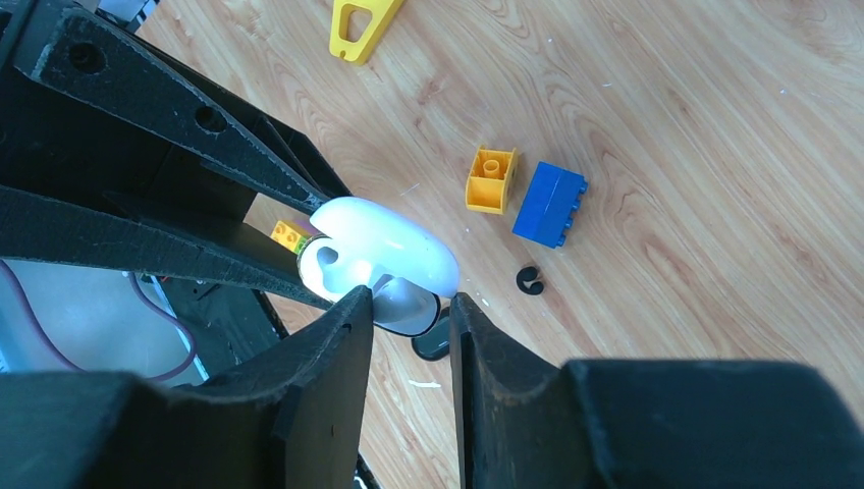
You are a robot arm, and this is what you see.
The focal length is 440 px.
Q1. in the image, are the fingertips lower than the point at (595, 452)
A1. No

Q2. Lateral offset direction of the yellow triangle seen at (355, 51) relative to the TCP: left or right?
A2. Left

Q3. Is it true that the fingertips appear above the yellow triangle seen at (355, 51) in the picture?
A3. No

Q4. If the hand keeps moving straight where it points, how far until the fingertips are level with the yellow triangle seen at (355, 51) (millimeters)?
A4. Roughly 340 millimetres

